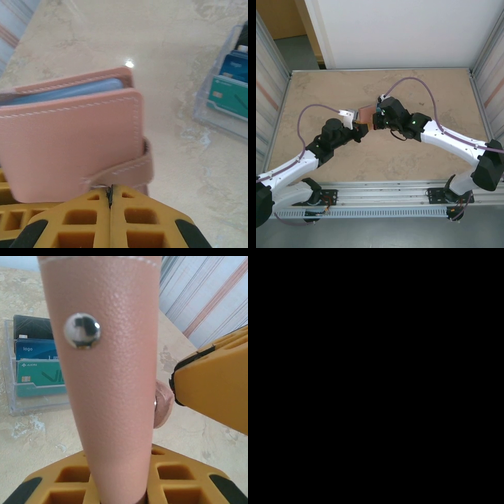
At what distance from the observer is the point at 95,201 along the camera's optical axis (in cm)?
7.5

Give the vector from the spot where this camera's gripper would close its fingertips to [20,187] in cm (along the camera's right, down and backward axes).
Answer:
(-4.8, 0.0, -0.9)

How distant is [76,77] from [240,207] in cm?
25.9

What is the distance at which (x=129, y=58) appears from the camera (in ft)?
1.280

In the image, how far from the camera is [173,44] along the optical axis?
364mm

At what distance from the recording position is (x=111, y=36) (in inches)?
16.78

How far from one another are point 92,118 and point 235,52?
242 millimetres

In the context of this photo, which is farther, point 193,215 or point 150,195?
point 150,195

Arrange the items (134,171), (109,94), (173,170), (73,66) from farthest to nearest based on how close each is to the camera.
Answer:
(73,66) → (173,170) → (134,171) → (109,94)

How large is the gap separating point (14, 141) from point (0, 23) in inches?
24.98

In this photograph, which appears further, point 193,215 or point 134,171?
point 193,215

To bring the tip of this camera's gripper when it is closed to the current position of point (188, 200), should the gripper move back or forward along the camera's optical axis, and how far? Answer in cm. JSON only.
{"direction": "forward", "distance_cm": 18.3}

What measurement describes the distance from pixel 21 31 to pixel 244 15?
1.953ft

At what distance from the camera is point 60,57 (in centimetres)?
46.7

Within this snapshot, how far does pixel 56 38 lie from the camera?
0.496m

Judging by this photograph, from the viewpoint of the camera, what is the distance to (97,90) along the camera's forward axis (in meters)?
0.092

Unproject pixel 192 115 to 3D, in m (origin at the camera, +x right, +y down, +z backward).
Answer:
(0.102, -0.013, -0.311)

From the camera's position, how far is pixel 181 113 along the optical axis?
0.318 m

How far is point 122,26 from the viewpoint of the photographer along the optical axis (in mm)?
425

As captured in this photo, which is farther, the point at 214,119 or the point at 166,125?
the point at 166,125

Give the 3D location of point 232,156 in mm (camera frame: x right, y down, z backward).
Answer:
(141, 43, -275)

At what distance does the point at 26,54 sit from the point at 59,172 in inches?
20.61

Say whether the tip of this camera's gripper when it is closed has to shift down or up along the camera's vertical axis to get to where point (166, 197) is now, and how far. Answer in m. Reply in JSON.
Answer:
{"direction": "down", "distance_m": 0.068}

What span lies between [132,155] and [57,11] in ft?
1.866

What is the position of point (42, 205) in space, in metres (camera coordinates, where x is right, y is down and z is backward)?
(-0.045, 0.045, -0.110)

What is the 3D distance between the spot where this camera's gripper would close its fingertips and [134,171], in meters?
0.018

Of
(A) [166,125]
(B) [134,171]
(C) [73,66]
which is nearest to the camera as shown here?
(B) [134,171]
